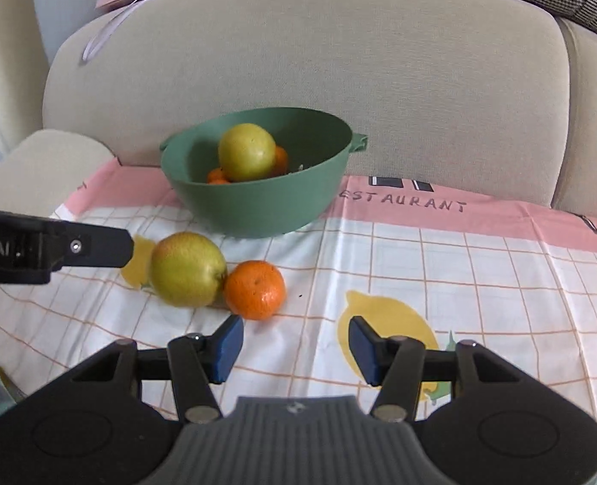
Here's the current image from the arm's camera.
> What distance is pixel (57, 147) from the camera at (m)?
0.452 m or so.
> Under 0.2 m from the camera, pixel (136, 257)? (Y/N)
N
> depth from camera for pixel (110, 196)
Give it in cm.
The camera is 41.8 cm from pixel (110, 196).
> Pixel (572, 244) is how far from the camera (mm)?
About 279 mm.
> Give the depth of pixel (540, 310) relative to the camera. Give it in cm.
22.4 cm.
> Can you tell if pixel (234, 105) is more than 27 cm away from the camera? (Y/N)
Y
